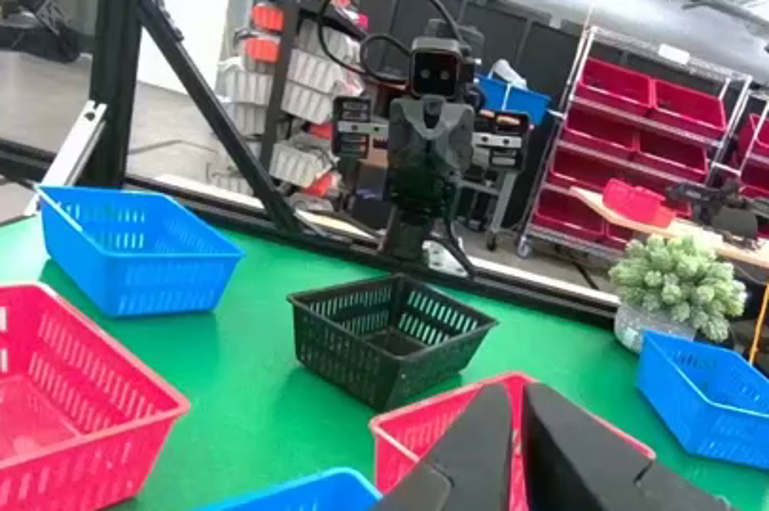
> How big is the sideways gap from the hand to the red-pink basket located at (10, 415), and which way? Answer in a sentence.
I need to move sideways to line up with the red-pink basket located at (10, 415), and the move is 9.8 inches to the left.
> What depth would a depth sensor at the camera report for the red-pink basket located at (10, 415)? Answer in a sentence.
In this image, the depth of the red-pink basket located at (10, 415) is roughly 12.8 inches.
> Estimate the distance between the fingertips and the shallow blue plastic basket located at (144, 258). Answer in a sentence.
The shallow blue plastic basket located at (144, 258) is located 16.0 inches from the end effector's fingertips.
